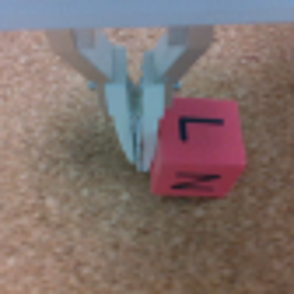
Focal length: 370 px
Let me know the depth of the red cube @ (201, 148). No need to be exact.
228 mm
